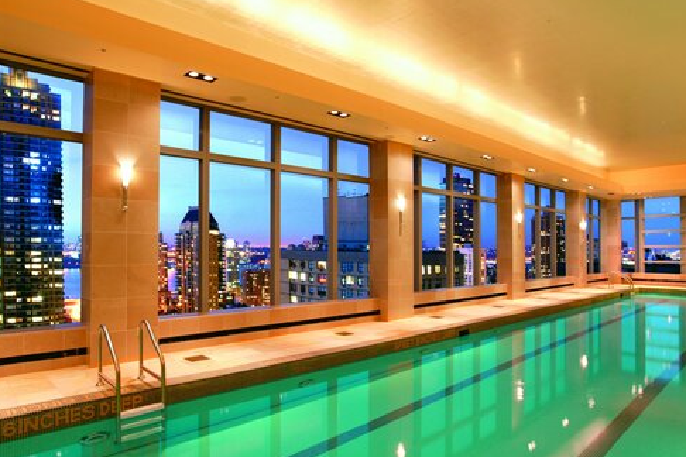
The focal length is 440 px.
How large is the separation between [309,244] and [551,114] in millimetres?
5255

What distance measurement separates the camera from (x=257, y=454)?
11.0 ft

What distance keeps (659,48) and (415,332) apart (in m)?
4.92

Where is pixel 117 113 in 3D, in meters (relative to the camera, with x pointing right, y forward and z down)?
(-2.58, 4.99, -1.31)

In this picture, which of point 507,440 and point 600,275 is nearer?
point 507,440

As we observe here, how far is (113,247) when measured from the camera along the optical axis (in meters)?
4.88

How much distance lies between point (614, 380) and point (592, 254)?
13179 mm

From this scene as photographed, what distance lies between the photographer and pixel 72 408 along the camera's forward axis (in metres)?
3.60

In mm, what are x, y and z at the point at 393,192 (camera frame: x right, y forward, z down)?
(914, 8184, -655)

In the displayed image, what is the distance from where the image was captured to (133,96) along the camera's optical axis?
5116mm

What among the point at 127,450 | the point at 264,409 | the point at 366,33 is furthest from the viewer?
the point at 366,33

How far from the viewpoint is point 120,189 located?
4971 millimetres

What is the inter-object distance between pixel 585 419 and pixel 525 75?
473 centimetres

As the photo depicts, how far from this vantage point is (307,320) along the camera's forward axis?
7123 millimetres

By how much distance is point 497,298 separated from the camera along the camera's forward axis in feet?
37.2

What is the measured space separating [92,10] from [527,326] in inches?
341

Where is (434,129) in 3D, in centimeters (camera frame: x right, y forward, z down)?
(153, 758, -167)

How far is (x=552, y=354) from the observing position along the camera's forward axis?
6661 millimetres

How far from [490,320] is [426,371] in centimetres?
315

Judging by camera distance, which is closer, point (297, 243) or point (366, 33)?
point (366, 33)

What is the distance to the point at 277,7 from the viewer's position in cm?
477

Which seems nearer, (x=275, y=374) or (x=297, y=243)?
(x=275, y=374)

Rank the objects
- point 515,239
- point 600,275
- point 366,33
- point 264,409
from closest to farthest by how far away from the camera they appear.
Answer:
point 264,409, point 366,33, point 515,239, point 600,275
